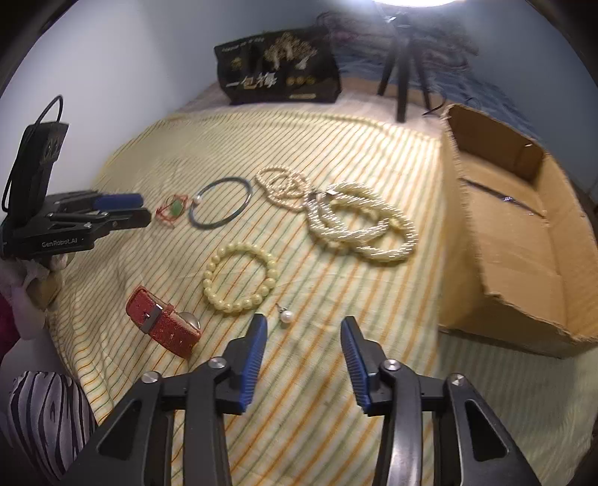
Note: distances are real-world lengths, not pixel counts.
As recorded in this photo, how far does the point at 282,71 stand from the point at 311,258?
363mm

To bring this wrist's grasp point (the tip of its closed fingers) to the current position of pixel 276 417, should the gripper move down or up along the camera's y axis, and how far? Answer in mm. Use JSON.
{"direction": "down", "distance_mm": 60}

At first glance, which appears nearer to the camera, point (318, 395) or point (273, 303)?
point (318, 395)

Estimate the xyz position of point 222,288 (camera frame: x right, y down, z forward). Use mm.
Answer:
(-59, 22, 169)

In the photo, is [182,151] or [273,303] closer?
[273,303]

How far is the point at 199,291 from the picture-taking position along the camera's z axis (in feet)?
0.559

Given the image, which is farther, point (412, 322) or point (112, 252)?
point (112, 252)

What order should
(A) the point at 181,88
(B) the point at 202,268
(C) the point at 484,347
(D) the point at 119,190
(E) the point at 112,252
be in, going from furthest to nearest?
(A) the point at 181,88, (D) the point at 119,190, (E) the point at 112,252, (B) the point at 202,268, (C) the point at 484,347

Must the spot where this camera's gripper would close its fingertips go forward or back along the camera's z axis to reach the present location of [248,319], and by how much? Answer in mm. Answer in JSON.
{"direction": "forward", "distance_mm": 23}

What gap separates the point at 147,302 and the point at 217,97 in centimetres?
55.9

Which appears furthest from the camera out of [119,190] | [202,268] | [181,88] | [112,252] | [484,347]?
[181,88]

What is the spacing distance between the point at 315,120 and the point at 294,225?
0.657 feet

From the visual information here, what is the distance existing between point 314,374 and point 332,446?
4.9 cm

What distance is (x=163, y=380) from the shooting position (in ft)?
0.218

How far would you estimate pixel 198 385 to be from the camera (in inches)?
2.48

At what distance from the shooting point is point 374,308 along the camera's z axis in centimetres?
14.5

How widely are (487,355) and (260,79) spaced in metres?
0.504

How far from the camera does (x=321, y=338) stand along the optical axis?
14.0 cm

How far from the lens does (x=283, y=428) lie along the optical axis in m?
0.113

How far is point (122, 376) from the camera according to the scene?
13.6cm

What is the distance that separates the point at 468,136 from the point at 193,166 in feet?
1.200

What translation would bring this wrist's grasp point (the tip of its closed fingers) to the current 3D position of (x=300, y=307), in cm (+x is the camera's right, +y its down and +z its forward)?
(-0.1, -0.4, 2.5)

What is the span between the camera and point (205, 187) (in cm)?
23.6

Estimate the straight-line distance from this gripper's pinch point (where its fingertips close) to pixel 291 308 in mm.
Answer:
26

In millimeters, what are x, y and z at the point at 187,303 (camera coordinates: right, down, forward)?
(-90, 35, 167)

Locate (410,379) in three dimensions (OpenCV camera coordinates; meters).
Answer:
(0.038, 0.042, 0.066)

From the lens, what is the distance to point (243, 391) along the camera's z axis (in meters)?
0.068
